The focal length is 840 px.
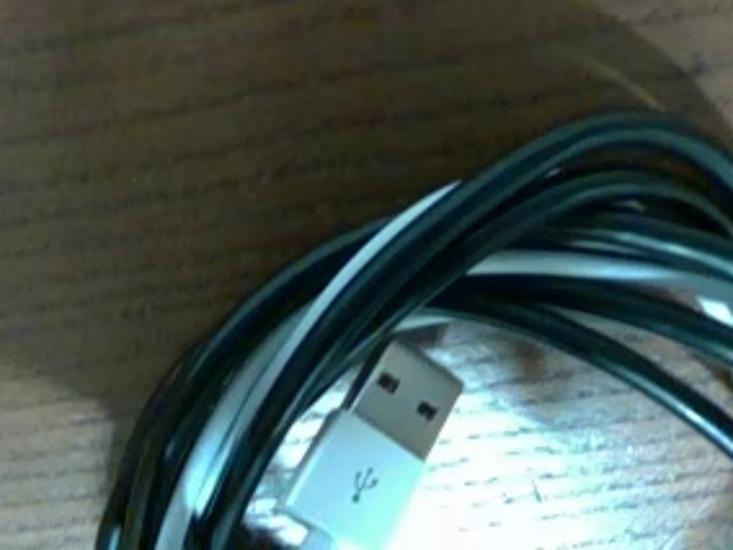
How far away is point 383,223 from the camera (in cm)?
9.9

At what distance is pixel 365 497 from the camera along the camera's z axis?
0.319 feet

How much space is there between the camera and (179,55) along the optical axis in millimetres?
103

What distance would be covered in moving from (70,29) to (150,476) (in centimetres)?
5.6

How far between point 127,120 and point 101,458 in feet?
0.155

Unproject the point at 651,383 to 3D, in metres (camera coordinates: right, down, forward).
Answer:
(0.035, 0.013, 0.102)

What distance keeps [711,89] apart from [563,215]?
0.027 meters

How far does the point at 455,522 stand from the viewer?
122 mm

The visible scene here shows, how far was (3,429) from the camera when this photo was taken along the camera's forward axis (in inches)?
4.57

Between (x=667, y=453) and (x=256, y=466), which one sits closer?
(x=256, y=466)

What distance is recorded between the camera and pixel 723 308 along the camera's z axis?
109 mm

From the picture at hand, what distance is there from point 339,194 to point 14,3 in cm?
4.5

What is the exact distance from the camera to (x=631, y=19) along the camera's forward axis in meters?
0.103

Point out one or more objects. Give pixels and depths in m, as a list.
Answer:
- white plug (385, 429): 0.100 m

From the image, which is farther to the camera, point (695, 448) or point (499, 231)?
point (695, 448)

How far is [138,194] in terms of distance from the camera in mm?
108

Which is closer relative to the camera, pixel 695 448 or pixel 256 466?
pixel 256 466

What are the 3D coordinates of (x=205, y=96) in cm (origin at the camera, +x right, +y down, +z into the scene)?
(-2.0, -2.2, 10.5)
